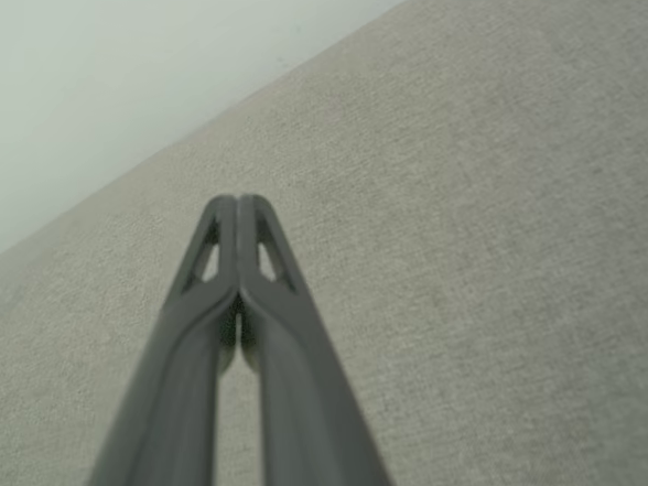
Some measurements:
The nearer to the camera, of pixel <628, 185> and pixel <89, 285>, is pixel <628, 185>.
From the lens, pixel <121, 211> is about 45cm away.
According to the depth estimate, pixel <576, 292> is 21cm from the camera.
